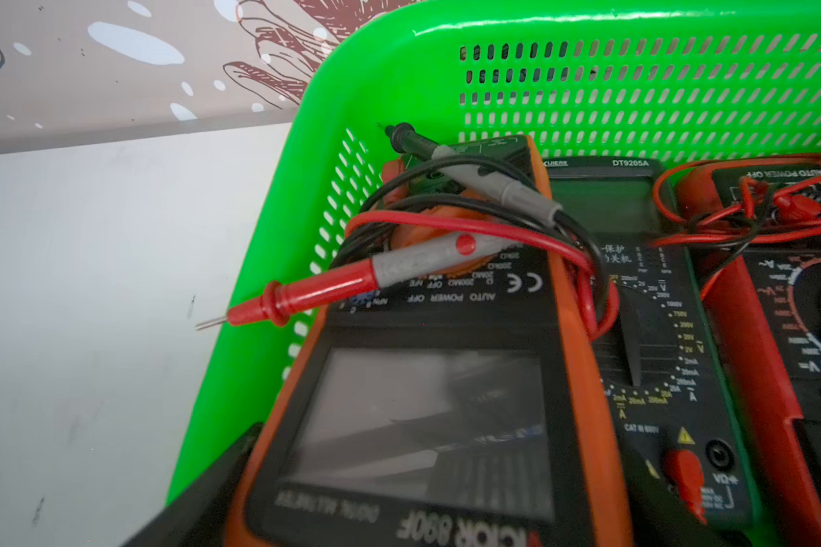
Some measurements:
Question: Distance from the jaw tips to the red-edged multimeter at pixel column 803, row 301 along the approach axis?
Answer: 5.6 cm

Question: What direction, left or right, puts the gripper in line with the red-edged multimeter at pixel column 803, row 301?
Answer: right

